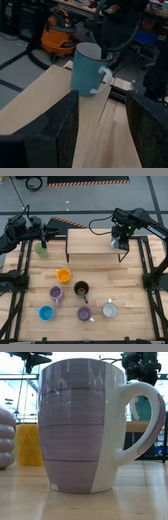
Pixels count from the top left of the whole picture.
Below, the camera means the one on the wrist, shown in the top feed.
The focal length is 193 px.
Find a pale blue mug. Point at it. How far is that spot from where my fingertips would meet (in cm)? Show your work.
Where the fingertips would meet: at (106, 100), depth ≈ 11.0 cm
Pale blue mug: at (88, 69), depth ≈ 45.2 cm
Ahead = object depth - fingertip depth = 45.2 - 11.0 = 34.2 cm
Right of the fingertips ≈ -1.0 cm
Down from the fingertips ≈ -1.3 cm
Straight-line distance = √(ahead² + right² + down²) = √(34.2² + (-1.0)² + (-1.3)²) = 34.2 cm
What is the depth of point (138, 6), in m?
0.396
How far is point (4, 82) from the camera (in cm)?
201.6
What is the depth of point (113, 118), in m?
0.678
